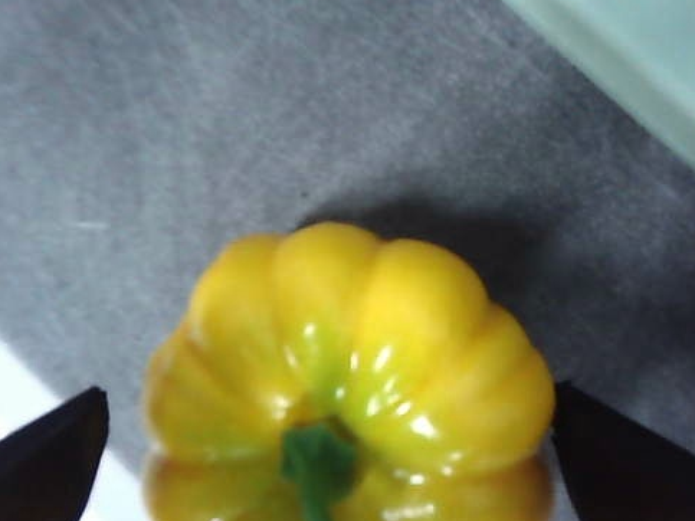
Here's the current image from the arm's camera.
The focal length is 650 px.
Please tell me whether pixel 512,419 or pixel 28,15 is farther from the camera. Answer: pixel 28,15
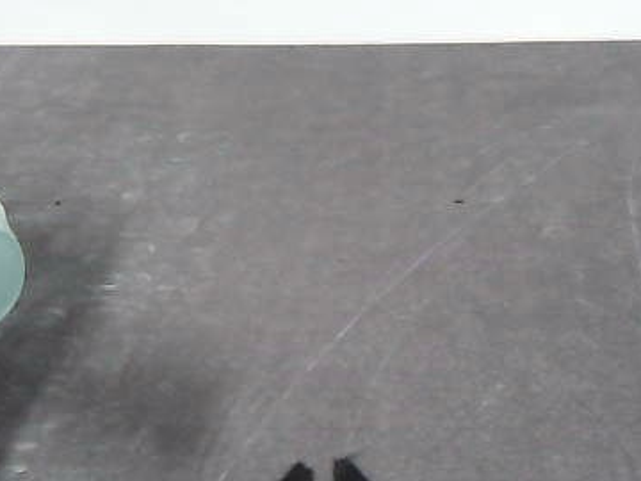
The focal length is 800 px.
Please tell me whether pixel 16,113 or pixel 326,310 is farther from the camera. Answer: pixel 16,113
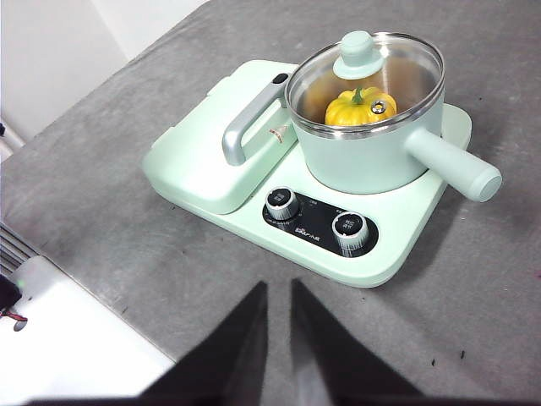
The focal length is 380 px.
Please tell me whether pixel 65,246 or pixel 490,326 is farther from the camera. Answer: pixel 65,246
